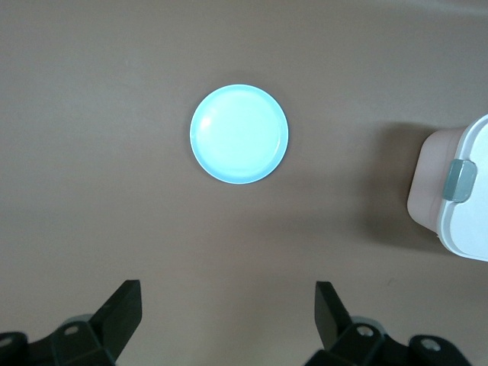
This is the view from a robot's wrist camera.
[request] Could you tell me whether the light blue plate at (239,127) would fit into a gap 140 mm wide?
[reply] no
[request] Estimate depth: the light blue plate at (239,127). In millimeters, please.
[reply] 568
